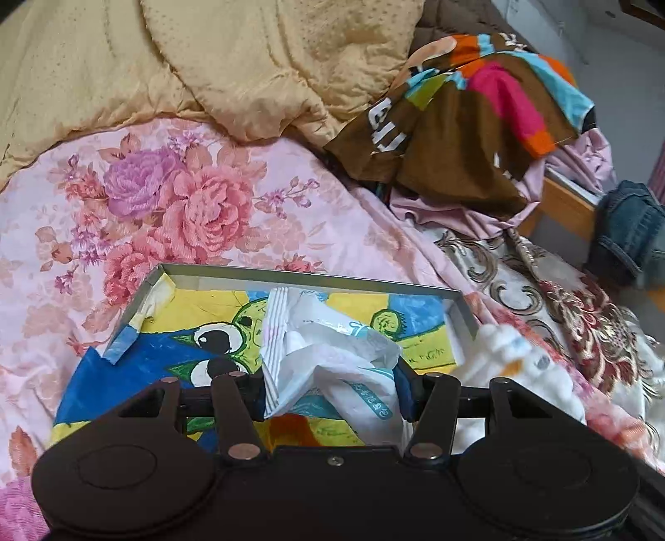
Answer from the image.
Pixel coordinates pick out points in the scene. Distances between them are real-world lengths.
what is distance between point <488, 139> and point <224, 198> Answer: 0.383 metres
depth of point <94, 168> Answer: 0.322 metres
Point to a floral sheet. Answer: <187, 200>
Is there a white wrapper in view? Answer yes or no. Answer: Yes
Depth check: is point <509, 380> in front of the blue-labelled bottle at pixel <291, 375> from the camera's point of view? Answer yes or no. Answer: I can't answer that: there isn't a blue-labelled bottle in the photo.
